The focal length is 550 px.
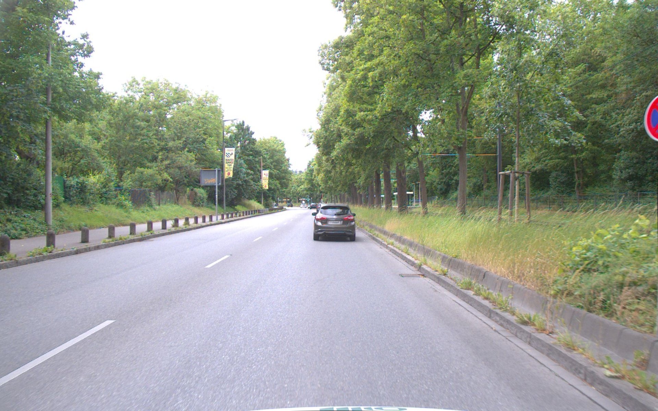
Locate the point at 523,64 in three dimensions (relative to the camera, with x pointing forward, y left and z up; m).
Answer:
(13.57, -4.62, 3.22)

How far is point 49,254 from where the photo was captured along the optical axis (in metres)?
15.6

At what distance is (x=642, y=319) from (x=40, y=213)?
2584 centimetres

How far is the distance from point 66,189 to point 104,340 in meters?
27.3

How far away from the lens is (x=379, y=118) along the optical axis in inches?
996

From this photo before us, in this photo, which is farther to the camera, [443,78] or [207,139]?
[207,139]

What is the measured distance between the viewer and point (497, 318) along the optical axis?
753 cm

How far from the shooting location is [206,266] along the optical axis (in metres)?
13.1

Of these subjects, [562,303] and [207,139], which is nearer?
[562,303]

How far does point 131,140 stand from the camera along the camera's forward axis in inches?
2035

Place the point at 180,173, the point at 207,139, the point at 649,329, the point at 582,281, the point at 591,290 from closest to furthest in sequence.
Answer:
1. the point at 649,329
2. the point at 582,281
3. the point at 591,290
4. the point at 180,173
5. the point at 207,139

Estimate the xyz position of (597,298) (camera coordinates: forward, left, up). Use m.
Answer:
(6.24, -2.97, -1.03)

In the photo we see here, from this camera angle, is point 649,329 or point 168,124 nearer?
point 649,329

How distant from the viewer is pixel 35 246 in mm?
18346

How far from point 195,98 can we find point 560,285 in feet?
237

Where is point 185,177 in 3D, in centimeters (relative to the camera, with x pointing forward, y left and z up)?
(5235, 1411, 220)

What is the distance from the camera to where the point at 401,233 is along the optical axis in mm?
20964

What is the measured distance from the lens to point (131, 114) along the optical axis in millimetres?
49320

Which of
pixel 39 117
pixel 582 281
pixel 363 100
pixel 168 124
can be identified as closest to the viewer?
pixel 582 281

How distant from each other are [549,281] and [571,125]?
7.65 m

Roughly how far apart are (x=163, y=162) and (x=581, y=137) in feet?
138

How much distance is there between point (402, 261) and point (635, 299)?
30.1 ft

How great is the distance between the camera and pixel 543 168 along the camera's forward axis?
4622cm
